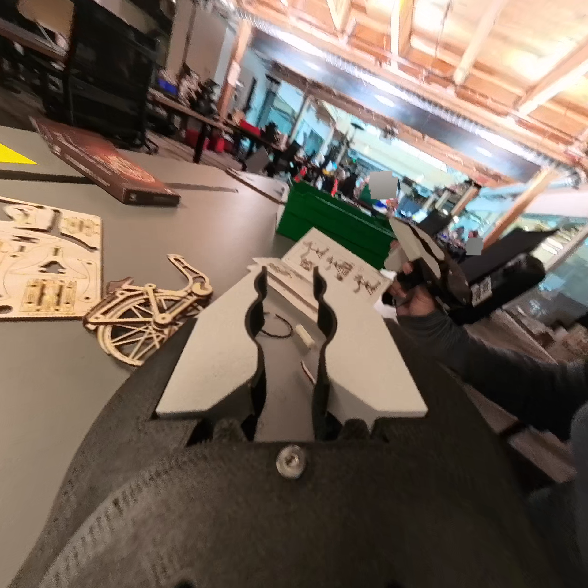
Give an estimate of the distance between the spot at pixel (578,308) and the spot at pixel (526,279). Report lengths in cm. 610.8 centimeters.
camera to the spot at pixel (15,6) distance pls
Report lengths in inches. 58.7 inches.
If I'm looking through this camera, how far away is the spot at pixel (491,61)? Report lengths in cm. 408.8 centimeters.
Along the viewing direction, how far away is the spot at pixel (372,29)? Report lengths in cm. 467.4 centimeters.
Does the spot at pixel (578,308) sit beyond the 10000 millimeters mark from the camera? No.
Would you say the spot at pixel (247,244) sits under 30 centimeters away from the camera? No.
